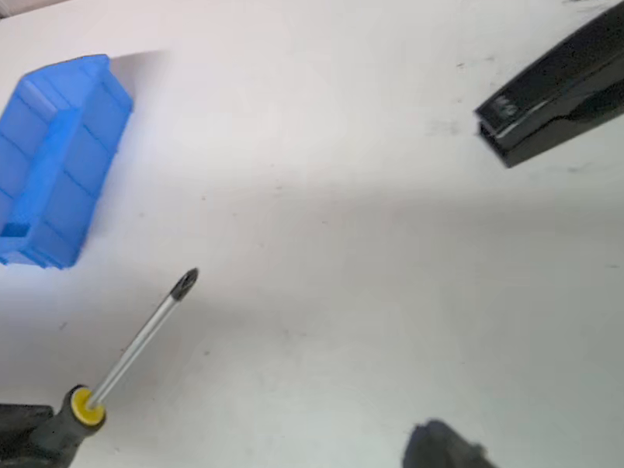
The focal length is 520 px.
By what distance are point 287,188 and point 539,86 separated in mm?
160

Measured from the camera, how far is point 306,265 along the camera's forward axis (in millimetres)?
363

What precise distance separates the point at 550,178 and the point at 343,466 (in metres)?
0.185

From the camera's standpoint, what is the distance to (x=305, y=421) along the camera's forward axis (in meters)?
0.321

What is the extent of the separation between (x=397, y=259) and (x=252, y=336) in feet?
0.326

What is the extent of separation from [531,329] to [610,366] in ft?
0.103

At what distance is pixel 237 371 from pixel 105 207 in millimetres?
197

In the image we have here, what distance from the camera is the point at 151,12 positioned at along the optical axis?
0.567 metres

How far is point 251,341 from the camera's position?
1.149 feet

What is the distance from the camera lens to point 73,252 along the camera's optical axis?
42.7cm

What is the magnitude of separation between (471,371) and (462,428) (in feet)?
0.087

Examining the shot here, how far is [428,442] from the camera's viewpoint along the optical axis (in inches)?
4.02

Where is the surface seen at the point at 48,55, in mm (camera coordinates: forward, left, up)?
(612, 345, 219)

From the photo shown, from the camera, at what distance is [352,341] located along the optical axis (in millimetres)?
333

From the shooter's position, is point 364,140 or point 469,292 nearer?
point 469,292

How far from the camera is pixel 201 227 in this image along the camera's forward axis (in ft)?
1.322

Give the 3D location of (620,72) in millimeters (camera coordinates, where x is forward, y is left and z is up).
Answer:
(317, -151, 81)

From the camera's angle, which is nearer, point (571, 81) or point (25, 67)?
point (571, 81)

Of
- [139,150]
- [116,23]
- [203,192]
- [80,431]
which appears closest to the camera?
[80,431]

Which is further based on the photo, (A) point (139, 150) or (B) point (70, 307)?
(A) point (139, 150)

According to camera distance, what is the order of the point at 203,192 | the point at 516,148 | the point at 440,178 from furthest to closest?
the point at 203,192 → the point at 440,178 → the point at 516,148

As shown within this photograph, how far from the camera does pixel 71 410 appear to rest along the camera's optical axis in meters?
0.196

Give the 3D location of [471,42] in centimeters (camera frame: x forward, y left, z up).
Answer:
(39.9, -10.6, 12.8)
